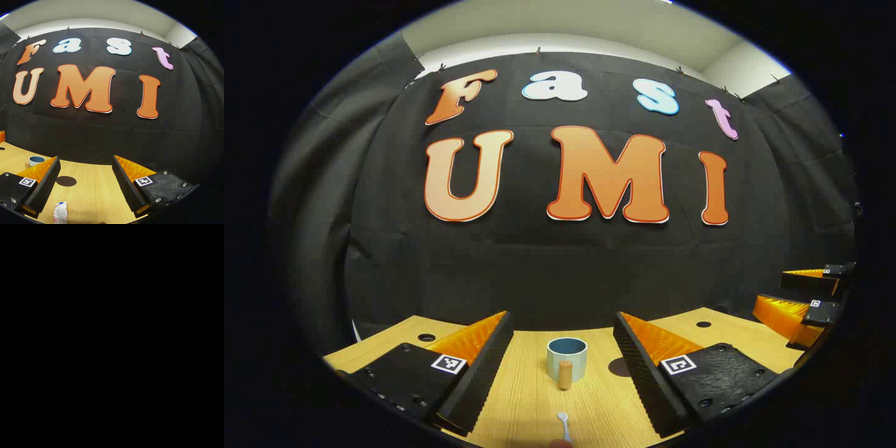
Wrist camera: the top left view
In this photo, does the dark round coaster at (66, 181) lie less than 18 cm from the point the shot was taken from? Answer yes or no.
No.
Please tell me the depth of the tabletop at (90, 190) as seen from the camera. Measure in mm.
That's 264 mm.
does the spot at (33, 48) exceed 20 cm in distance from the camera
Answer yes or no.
Yes.
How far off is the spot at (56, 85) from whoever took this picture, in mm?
Close to 496 mm.
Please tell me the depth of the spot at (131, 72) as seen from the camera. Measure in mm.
565 mm.
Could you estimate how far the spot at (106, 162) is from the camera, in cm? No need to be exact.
About 53 cm.
